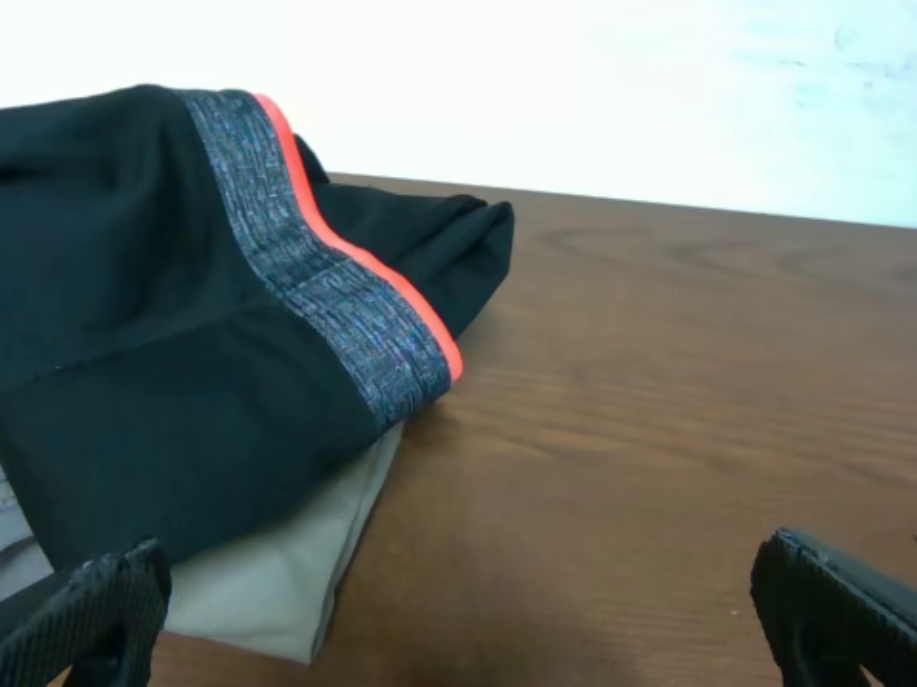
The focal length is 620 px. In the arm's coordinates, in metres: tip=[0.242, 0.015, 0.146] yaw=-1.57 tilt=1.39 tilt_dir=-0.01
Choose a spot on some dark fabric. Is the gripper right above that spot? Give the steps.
Dark fabric: pixel (174, 411)
Spot straight below the gripper: below the picture
Error right in the picture ≈ -0.085 m
Error up in the picture ≈ 0.085 m
Picture right, in the arm's axes = (cos(yaw), sin(yaw)) = (cos(-1.57), sin(-1.57)) = (0.001, -1.000)
Picture up, in the arm's axes = (-sin(yaw), cos(yaw)) = (1.000, 0.001)
Move = error right × picture right + error up × picture up = -0.085 × (0.001, -1.000) + 0.085 × (1.000, 0.001) = (0.085, 0.085) m
Goal = tip + move = (0.242, 0.015) + (0.085, 0.085) = (0.327, 0.100) m
Distance to move = √(0.085² + 0.085²) = 0.120 m
Lined up (within 0.02 m)? 0.120 ≥ 0.02, so no
